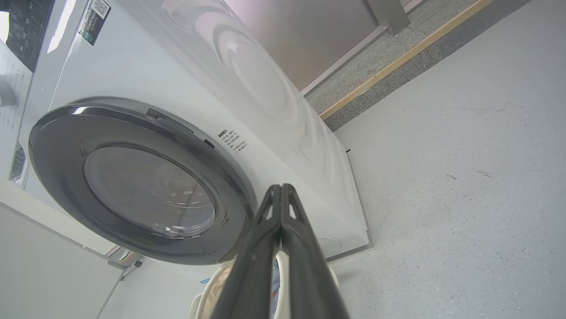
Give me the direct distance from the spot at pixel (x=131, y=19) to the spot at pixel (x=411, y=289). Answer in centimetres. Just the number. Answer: 68.1
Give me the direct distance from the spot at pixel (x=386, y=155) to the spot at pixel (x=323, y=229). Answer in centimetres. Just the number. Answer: 38.4
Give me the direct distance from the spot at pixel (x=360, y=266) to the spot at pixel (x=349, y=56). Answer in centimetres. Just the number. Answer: 98.3
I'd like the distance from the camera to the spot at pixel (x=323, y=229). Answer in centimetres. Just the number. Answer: 51.4
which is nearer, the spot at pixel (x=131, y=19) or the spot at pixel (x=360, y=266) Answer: spot at pixel (x=131, y=19)
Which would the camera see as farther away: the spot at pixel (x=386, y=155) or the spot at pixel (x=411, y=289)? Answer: spot at pixel (x=386, y=155)
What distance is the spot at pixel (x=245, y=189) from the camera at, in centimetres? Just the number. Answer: 40.8
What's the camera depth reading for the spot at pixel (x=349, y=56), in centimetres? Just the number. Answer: 110.6
